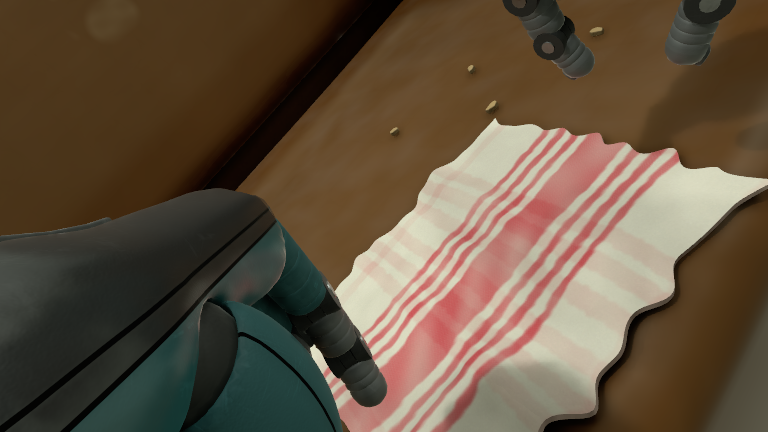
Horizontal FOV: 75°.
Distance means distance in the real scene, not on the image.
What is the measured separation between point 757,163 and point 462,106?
0.233 meters

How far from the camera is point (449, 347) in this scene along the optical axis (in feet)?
0.874

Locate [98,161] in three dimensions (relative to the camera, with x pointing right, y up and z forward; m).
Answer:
(-0.320, 0.061, 0.565)

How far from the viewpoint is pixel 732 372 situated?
21.6cm

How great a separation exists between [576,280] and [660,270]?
3.7 cm

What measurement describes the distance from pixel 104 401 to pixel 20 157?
593 mm

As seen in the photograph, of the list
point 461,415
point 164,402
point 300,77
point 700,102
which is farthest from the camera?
point 300,77

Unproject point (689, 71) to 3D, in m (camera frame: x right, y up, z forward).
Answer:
(0.182, 0.086, 0.301)

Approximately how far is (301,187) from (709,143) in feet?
1.192

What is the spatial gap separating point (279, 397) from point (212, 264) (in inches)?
1.07

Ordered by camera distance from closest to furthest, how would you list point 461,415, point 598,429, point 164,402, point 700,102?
point 164,402 → point 598,429 → point 461,415 → point 700,102

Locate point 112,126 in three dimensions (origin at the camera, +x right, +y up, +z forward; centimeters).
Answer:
(-30.6, 10.1, 57.0)

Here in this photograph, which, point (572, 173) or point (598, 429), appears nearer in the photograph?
point (598, 429)

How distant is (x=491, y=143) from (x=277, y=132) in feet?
1.340

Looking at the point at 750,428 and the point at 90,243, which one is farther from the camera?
the point at 750,428

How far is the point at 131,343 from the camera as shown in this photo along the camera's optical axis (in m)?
0.066

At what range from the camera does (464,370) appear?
0.248 metres

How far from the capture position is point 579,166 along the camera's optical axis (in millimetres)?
299

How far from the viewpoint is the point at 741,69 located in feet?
0.913

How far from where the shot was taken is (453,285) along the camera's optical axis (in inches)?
11.67

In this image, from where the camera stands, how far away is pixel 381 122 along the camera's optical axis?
0.509m

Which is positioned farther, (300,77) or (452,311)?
(300,77)

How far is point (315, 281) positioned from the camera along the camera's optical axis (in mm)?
162
